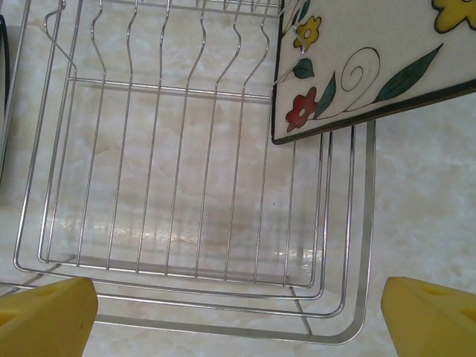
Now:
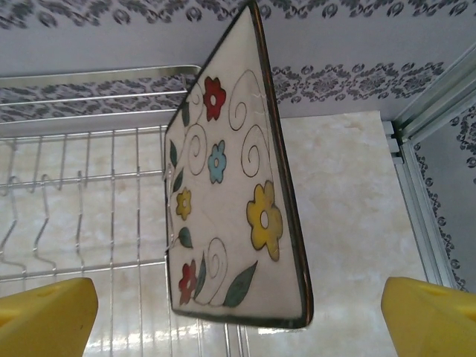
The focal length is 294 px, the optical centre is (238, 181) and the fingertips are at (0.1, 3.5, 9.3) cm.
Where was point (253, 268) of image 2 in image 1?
[433, 53]
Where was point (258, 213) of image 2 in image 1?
out of view
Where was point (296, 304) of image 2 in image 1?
out of view
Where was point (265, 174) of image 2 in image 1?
out of view
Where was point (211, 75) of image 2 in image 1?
out of view
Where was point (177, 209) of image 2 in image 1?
[295, 42]
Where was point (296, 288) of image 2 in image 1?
out of view
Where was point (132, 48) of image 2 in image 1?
out of view
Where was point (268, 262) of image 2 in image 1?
[464, 37]
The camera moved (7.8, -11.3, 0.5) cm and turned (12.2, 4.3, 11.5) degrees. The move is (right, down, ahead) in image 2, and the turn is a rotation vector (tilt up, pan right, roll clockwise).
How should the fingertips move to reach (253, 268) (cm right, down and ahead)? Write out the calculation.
Match in image 1: (433, 53)
Lens distortion: small
With the camera's turn undone = (433, 53) rotated by (-12.2, -4.3, -11.5) degrees = (370, 96)
Shift in y = 96 - 268 = -172 px
Pixels from centre = 96 - 181 = -85 px
Depth = (focal length × move down - pixels from centre × move ahead) / shift = (294 × (-11.3) - (-85) × 0.5) / (-172) = (-3322.2 - (-42.5)) / (-172) = -3279.7 / (-172) = 19.1 cm
Right of the camera = (x - centre x) × depth / focal length = (253 - 238) × 19.1 / 294 = 1.0 cm
Down from the camera = (y - centre y) × depth / focal length = (268 - 181) × 19.1 / 294 = 5.7 cm
From the fingertips = (right, down, depth) - fingertips = (1.0, 5.7, 19.1) - (0.1, 3.5, 9.3) = (0.9, 2.2, 9.8) cm
Between the fingers? no
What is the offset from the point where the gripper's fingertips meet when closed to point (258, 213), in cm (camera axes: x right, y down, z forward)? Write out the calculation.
Match in image 1: out of view, so can't triangulate
Estimated depth ≈ 18.9 cm
Right of the camera = (x - centre x) × depth / focal length = (258 - 238) × 18.9 / 294 = 1.3 cm
Down from the camera = (y - centre y) × depth / focal length = (213 - 181) × 18.9 / 294 = 2.1 cm
From the fingertips = (right, down, depth) - fingertips = (1.3, 2.1, 18.9) - (0.1, 3.5, 9.3) = (1.2, -1.4, 9.6) cm
Between the fingers? no
